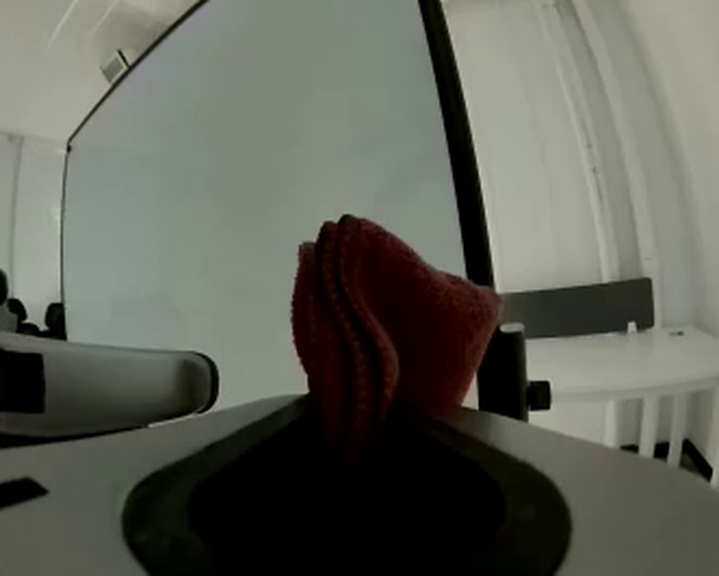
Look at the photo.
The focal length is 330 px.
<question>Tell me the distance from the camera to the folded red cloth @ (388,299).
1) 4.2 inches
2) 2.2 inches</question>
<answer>1</answer>
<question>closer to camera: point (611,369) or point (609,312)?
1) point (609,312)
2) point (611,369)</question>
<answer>2</answer>
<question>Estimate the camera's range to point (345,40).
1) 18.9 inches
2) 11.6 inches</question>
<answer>2</answer>
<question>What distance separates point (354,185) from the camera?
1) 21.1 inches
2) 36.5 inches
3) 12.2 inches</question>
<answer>3</answer>
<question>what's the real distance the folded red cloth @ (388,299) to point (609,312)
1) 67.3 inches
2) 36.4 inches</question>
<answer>1</answer>
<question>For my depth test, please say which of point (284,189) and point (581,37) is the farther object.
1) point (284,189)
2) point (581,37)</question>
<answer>2</answer>
